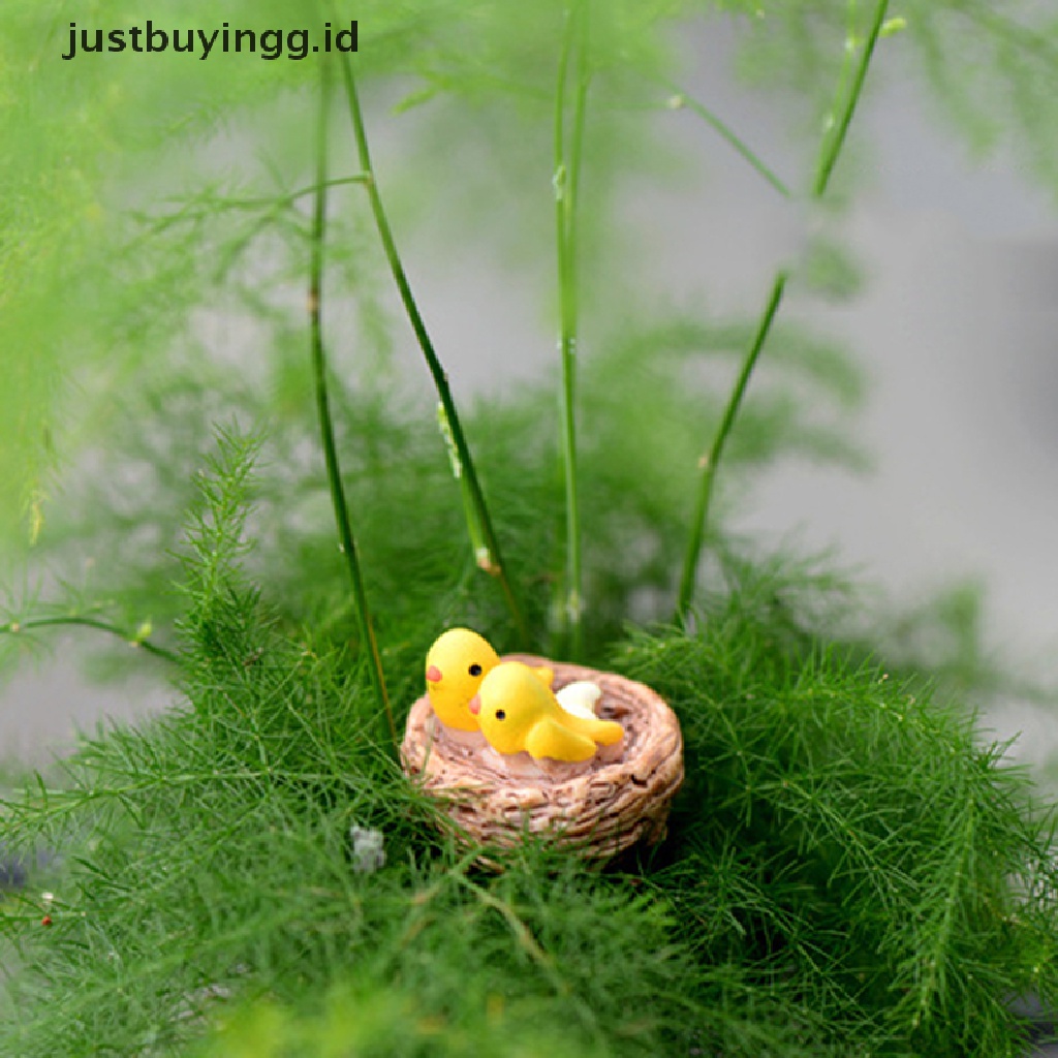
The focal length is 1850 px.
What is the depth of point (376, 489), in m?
0.239
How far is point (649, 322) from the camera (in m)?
0.255
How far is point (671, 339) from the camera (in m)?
0.249
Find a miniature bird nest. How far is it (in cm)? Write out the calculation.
Pixel: (560, 795)
Edges: (411, 778), (682, 769)
Apparent span = √((682 - 411)² + (778 - 769)²) = 271 px
True span ≈ 2.7 cm
Distance = focal length · true span / apparent span = 1850 · 2.7 / 271 = 18.4 cm
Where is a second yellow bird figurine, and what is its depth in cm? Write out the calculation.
Pixel: (535, 717)
Edges: (478, 692), (611, 745)
Apparent span = √((611 - 478)² + (745 - 692)²) = 143 px
True span ≈ 1.4 cm
Distance = focal length · true span / apparent span = 1850 · 1.4 / 143 = 18.1 cm
